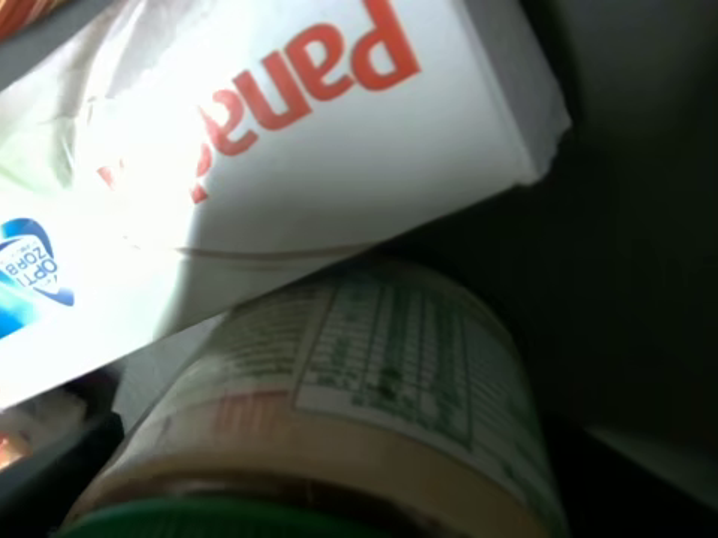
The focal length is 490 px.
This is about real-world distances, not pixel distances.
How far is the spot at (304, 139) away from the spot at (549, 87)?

4.0 cm.

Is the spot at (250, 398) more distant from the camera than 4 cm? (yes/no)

Yes.

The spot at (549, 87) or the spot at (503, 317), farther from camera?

The spot at (503, 317).

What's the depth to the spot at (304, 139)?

6.3 cm.

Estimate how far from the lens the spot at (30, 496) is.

6.5 cm.

